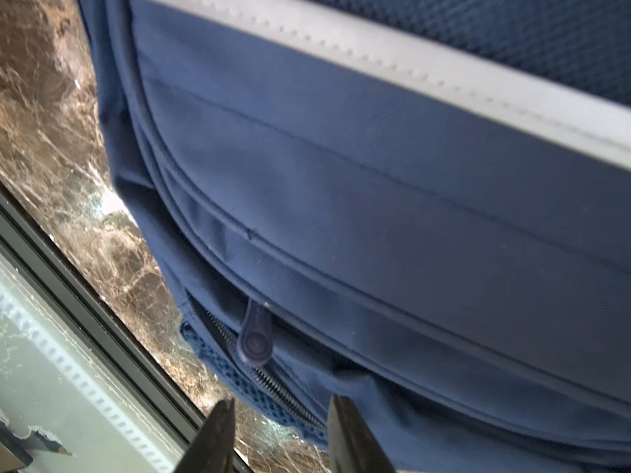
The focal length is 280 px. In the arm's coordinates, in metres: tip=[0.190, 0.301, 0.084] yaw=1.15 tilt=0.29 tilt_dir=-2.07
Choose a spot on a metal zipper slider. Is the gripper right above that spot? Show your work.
Metal zipper slider: at (254, 343)
Spot straight below the gripper: (322, 288)
Gap right in the picture ~ -0.016 m
Gap up in the picture ~ 0.009 m, after correcting for the viewing angle (in raw pixels, the point is below the landing spot)
Picture right, in the arm's axes = (cos(yaw), sin(yaw)) = (cos(1.15), sin(1.15)) = (0.408, 0.913)
Picture up, in the arm's axes = (-sin(yaw), cos(yaw)) = (-0.913, 0.408)
Move = gap right * picture right + gap up * picture up = -0.016 * (0.408, 0.913) + 0.009 * (-0.913, 0.408) = (-0.015, -0.011) m
Goal = tip + move = (0.190, 0.301) + (-0.015, -0.011) = (0.175, 0.290) m
Length of the move = sqrt((-0.015)**2 + (-0.011)**2) = 0.019 m
Lined up (within 0.02 m)? 0.019 < 0.02, so yes
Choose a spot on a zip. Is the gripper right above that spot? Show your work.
Zip: at (277, 387)
Spot straight below the gripper: (322, 288)
Gap right in the picture ~ -0.012 m
Gap up in the picture ~ -0.025 m
Picture right, in the arm's axes = (cos(yaw), sin(yaw)) = (cos(1.15), sin(1.15)) = (0.408, 0.913)
Picture up, in the arm's axes = (-sin(yaw), cos(yaw)) = (-0.913, 0.408)
Move = gap right * picture right + gap up * picture up = -0.012 * (0.408, 0.913) + (-0.025) * (-0.913, 0.408) = (0.018, -0.021) m
Goal = tip + move = (0.190, 0.301) + (0.018, -0.021) = (0.208, 0.280) m
Length of the move = sqrt(0.018**2 + (-0.021)**2) = 0.028 m
Lined up (within 0.02 m)? 0.028 >= 0.02, so no
